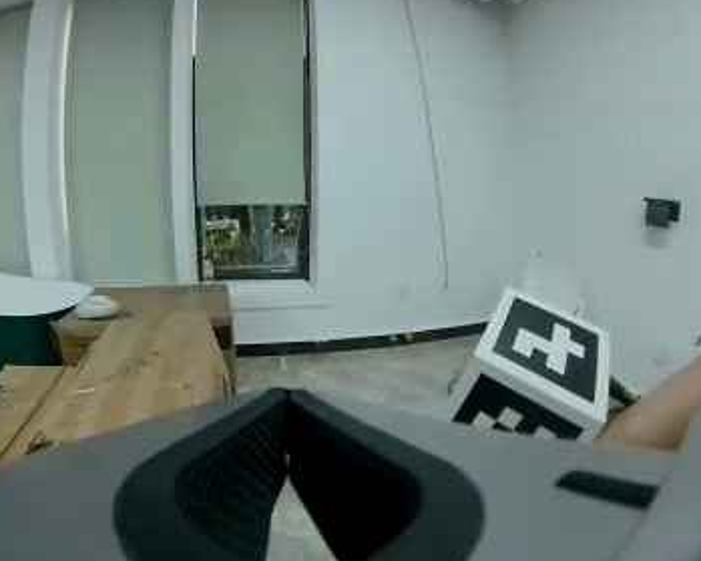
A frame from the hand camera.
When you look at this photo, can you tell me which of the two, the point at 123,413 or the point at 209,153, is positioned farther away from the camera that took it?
point at 209,153
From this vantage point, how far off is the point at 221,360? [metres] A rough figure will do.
0.9
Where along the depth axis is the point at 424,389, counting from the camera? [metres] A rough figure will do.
1.7
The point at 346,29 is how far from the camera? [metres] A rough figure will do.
1.5
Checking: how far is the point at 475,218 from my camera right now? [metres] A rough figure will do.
2.1
